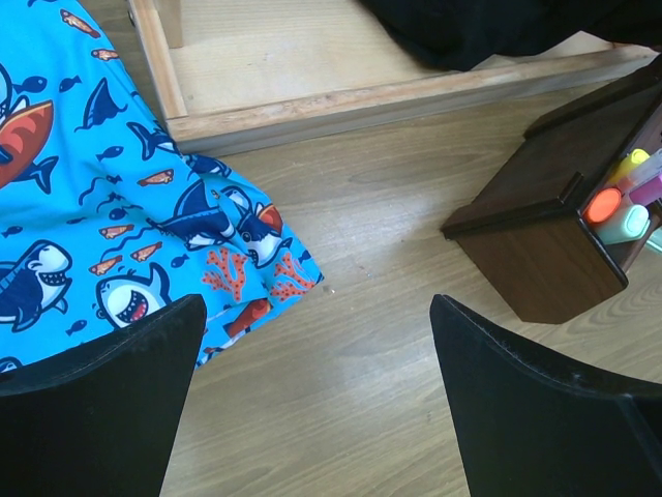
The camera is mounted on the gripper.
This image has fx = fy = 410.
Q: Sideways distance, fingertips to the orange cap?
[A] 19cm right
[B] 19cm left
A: A
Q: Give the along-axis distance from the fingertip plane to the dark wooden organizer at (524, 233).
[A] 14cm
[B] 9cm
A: A
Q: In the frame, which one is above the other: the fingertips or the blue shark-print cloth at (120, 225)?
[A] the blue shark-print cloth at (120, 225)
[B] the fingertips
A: A
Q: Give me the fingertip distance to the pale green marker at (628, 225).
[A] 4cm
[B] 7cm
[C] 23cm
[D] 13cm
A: C
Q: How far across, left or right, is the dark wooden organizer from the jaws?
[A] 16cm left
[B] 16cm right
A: B
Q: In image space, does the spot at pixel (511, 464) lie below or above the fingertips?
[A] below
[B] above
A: A
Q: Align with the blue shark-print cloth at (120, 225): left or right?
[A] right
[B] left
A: B
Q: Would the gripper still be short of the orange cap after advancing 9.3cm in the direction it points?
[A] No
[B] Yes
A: B
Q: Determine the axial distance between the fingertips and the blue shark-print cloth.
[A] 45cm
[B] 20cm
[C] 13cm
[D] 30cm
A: C
